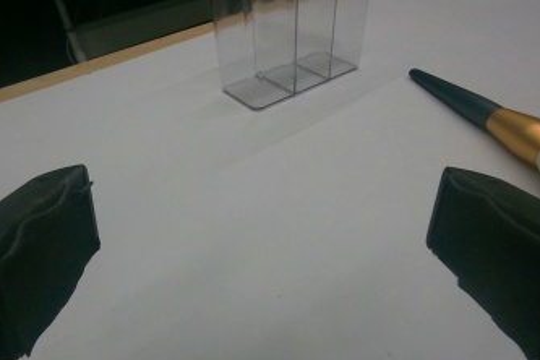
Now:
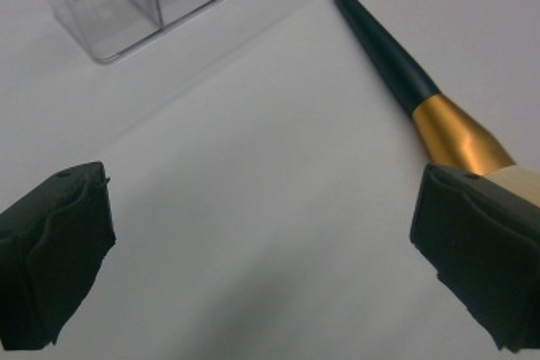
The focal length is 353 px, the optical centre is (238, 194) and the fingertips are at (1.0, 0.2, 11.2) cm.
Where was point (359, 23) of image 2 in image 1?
[432, 84]
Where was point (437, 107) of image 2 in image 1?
[502, 114]
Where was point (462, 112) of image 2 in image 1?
[524, 114]
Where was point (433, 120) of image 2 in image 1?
[501, 122]
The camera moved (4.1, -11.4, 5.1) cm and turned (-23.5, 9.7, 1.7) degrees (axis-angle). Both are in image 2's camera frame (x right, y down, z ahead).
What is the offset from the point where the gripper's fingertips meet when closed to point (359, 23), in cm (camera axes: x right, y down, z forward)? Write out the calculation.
Same point in image 1: (432, 84)
Lens distortion: small
With the camera's turn undone = (432, 84) rotated by (23.5, -9.7, -1.7) degrees = (390, -97)
Shift in y = -97 − 23 = -120 px
Pixels from centre = -97 − 194 = -291 px
Depth = (focal length × move down − pixels from centre × move ahead) ÷ shift = (353 × (-11.4) − (-291) × 5.1) ÷ (-120) = (-4024.2 − (-1484.1)) ÷ (-120) = -2540.1 ÷ (-120) = 21.2 cm
Right of the camera = (x − centre x) × depth ÷ focal length = (359 − 238) × 21.2 ÷ 353 = 7.3 cm
Down from the camera = (y − centre y) × depth ÷ focal length = (23 − 194) × 21.2 ÷ 353 = -10.3 cm
Offset = (right, down, depth) − fingertips = (7.3, -10.3, 21.2) − (1.0, 0.2, 11.2) = (6.3, -10.5, 10.0) cm
Would the fingertips close on that exact spot? no
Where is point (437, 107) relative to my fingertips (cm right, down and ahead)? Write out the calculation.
Same point in image 1: (502, 114)
Lens distortion: small
With the camera's turn undone = (502, 114) rotated by (23.5, -9.7, -1.7) degrees = (454, -52)
Shift in y = -52 − 107 = -159 px
Pixels from centre = -52 − 194 = -246 px
Depth = (focal length × move down − pixels from centre × move ahead) ÷ shift = (353 × (-11.4) − (-246) × 5.1) ÷ (-159) = (-4024.2 − (-1254.6)) ÷ (-159) = -2769.6 ÷ (-159) = 17.4 cm
Right of the camera = (x − centre x) × depth ÷ focal length = (437 − 238) × 17.4 ÷ 353 = 9.8 cm
Down from the camera = (y − centre y) × depth ÷ focal length = (107 − 194) × 17.4 ÷ 353 = -4.3 cm
Offset = (right, down, depth) − fingertips = (9.8, -4.3, 17.4) − (1.0, 0.2, 11.2) = (8.8, -4.5, 6.2) cm
Would the fingertips close on that exact spot? no
